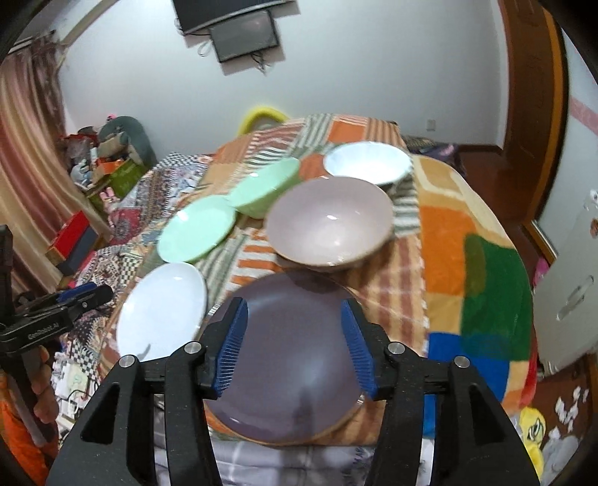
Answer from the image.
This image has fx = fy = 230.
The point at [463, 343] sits one hundred eighty-one millimetres from the camera.
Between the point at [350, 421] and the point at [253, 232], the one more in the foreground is the point at [350, 421].
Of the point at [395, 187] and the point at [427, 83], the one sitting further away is the point at [427, 83].
